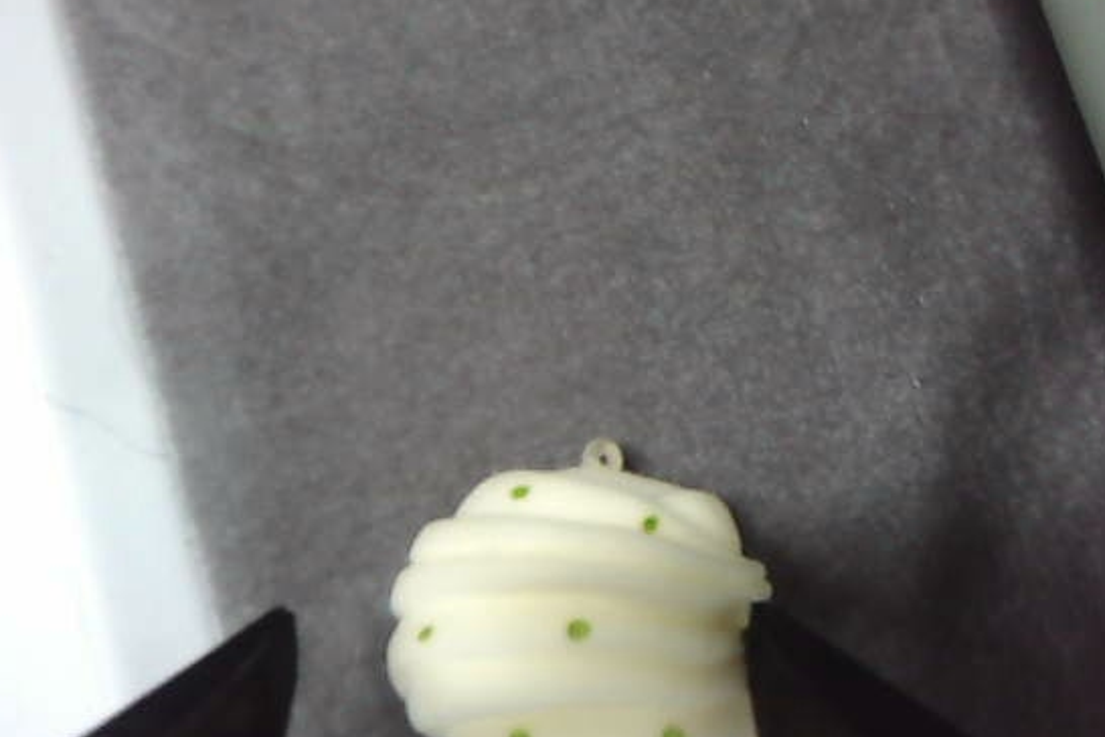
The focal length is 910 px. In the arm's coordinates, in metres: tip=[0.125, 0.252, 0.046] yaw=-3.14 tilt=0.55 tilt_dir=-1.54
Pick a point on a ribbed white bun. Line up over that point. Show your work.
Ribbed white bun: at (573, 652)
Spot straight below the gripper: (525, 637)
Offset right in the image ≈ 0.006 m
Offset up in the image ≈ -0.001 m
Image right, in the arm's axes = (cos(yaw), sin(yaw)) = (cos(-3.14), sin(-3.14)) = (-1.000, -0.002)
Image up, in the arm's axes = (-sin(yaw), cos(yaw)) = (0.002, -1.000)
Move = offset right × image right + offset up × image up = 0.006 × (-1.000, -0.002) + (-0.001) × (0.002, -1.000) = (-0.006, 0.001) m
Target = tip + move = (0.125, 0.252) + (-0.006, 0.001) = (0.119, 0.253) m
Distance to move = √((-0.006)² + 0.001²) = 0.006 m
Lined up already (within 0.02 m)? 0.006 < 0.02, so yes
